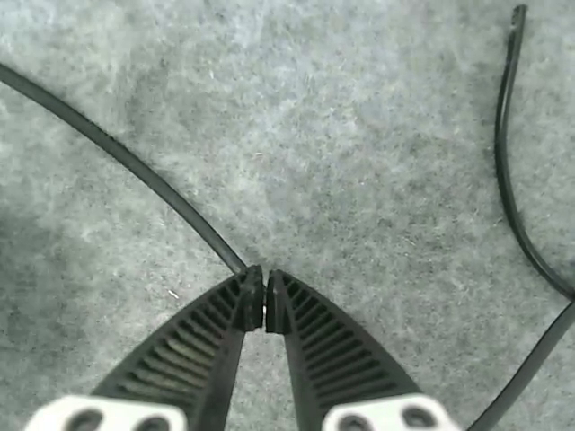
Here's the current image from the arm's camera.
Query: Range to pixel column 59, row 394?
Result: around 15.3 cm
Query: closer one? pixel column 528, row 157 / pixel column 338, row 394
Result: pixel column 338, row 394
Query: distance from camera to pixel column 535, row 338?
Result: around 15.8 cm
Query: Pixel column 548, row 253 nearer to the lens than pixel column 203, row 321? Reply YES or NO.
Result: NO
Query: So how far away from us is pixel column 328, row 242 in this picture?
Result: around 15.2 cm
